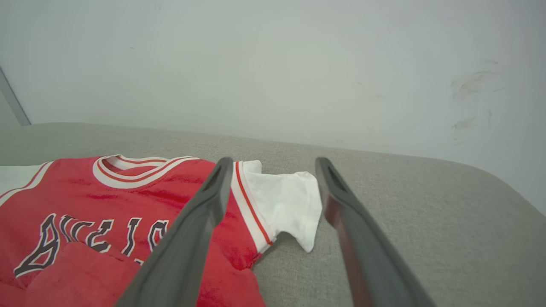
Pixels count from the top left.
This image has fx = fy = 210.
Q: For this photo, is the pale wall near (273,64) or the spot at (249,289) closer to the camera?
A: the spot at (249,289)
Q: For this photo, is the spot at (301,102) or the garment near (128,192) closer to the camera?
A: the garment near (128,192)
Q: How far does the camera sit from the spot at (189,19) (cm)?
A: 49.2 cm
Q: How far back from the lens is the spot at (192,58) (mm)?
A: 534 mm
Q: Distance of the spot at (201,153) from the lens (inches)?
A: 14.1 in
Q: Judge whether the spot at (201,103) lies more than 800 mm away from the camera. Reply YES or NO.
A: NO
